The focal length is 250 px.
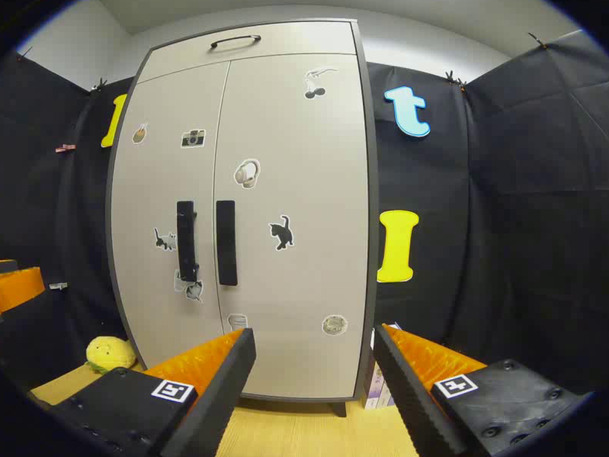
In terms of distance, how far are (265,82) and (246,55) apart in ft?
0.34

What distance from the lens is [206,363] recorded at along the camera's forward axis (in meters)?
0.10

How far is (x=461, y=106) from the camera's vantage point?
75.8 cm

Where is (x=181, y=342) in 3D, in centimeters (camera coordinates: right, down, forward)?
(-26.1, 27.6, 41.4)

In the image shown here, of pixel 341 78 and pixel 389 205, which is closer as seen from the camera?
pixel 341 78

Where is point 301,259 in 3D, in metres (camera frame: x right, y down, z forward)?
(-0.005, 0.054, 0.374)

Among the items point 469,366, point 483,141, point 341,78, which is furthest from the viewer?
point 483,141

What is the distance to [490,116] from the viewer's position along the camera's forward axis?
0.65 meters

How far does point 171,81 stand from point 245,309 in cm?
54.0

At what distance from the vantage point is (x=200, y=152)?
0.37 meters

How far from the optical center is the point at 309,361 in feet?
1.29

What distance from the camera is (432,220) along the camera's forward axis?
0.81 meters

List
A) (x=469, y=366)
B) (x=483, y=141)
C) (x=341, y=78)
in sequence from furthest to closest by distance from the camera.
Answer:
(x=483, y=141) → (x=341, y=78) → (x=469, y=366)

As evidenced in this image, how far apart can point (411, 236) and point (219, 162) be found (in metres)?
0.70

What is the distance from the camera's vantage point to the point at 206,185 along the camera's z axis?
37.6cm

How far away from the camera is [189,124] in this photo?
14.57 inches

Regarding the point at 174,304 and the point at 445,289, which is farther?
the point at 445,289

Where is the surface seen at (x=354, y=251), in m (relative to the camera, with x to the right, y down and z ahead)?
(0.077, 0.040, 0.368)

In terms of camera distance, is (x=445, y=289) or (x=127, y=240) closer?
(x=127, y=240)

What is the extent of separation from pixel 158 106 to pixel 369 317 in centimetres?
61.1

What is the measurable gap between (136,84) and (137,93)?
3.6 cm

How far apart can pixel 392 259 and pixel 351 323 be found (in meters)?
0.48

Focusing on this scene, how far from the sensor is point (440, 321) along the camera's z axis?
0.83 meters
